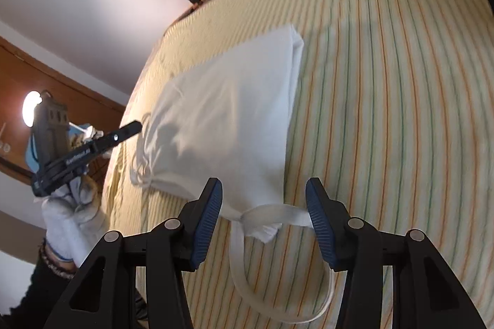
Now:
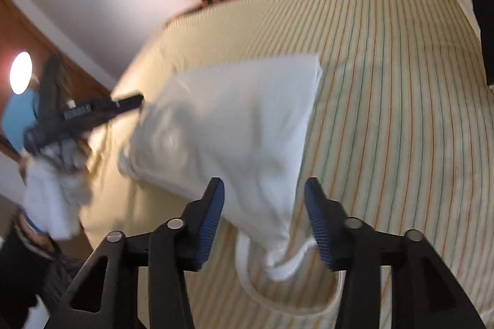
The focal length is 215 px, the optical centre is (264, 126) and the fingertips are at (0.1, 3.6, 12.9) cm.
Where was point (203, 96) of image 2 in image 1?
[194, 94]
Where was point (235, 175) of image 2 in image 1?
[227, 169]
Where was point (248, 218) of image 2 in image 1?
[240, 212]
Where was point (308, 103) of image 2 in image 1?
[286, 77]
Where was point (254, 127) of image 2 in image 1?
[240, 115]
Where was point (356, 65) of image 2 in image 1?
[341, 29]
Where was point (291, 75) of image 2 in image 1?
[268, 52]
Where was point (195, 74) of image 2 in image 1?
[186, 74]
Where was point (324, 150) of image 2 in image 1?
[314, 126]
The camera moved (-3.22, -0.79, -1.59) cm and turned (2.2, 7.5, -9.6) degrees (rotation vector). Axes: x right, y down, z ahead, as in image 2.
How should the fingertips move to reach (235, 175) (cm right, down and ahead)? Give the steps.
Same point in image 1: (227, 169)
Lens distortion: small
With the camera's turn undone = (227, 169) rotated by (-2.2, -7.5, 9.6) degrees = (189, 170)
Disparity in x = 189 − 235 = -46 px
Pixels from centre = 189 − 264 = -75 px
Depth = (focal length × move right − pixels from centre × move ahead) ÷ disparity = (215 × (-3.22) − (-75) × (-1.59)) ÷ (-46) = (-692.3 − 119.25) ÷ (-46) = -811.55 ÷ (-46) = 17.6 cm
Right of the camera = (x − centre x) × depth ÷ focal length = (235 − 264) × 17.6 ÷ 215 = -2.4 cm
Down from the camera = (y − centre y) × depth ÷ focal length = (175 − 126) × 17.6 ÷ 215 = 4.0 cm
From the fingertips = (right, down, depth) − fingertips = (-2.4, 4.0, 17.6) − (0.1, 3.6, 12.9) = (-2.5, 0.4, 4.7) cm
Between the fingers? no
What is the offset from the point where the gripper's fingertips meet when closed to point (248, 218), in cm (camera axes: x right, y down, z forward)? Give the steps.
Same point in image 1: (240, 212)
Lens distortion: small
With the camera's turn undone = (240, 212) rotated by (-2.2, -7.5, 9.6) degrees = (195, 216)
Disparity in x = 195 − 248 = -53 px
Pixels from centre = 195 − 264 = -69 px
Depth = (focal length × move right − pixels from centre × move ahead) ÷ disparity = (215 × (-3.22) − (-69) × (-1.59)) ÷ (-53) = (-692.3 − 109.71) ÷ (-53) = -802.01 ÷ (-53) = 15.1 cm
Right of the camera ≈ -1.2 cm
Down from the camera ≈ 6.9 cm
From the fingertips = (right, down, depth) − fingertips = (-1.2, 6.9, 15.1) − (0.1, 3.6, 12.9) = (-1.3, 3.3, 2.2) cm
Between the fingers? no
